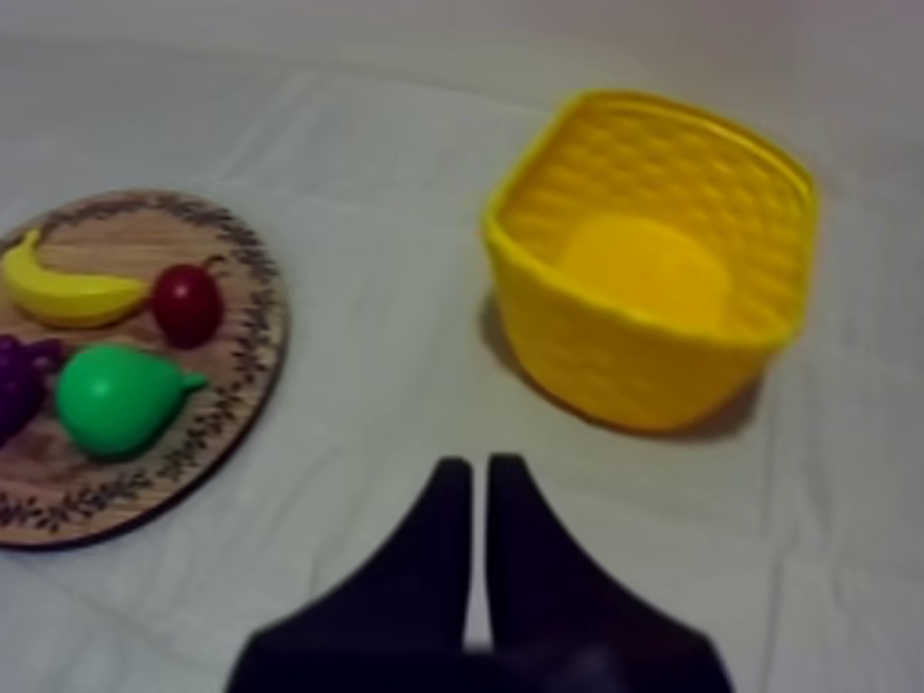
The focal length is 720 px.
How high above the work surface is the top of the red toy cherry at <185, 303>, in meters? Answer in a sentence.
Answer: Measured up from the work surface, the highest point of the red toy cherry at <185, 303> is at 0.045 m.
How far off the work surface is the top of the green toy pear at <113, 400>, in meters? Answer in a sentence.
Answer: The top of the green toy pear at <113, 400> is 0.055 m above the work surface.
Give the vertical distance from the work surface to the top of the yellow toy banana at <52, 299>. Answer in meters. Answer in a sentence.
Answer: The top of the yellow toy banana at <52, 299> is 0.031 m above the work surface.
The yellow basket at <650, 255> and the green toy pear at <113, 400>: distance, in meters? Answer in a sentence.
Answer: The estimated distance from the green toy pear at <113, 400> to the yellow basket at <650, 255> is 0.376 m.
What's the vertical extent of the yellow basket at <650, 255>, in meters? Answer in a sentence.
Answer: The yellow basket at <650, 255> stands 0.108 m high.
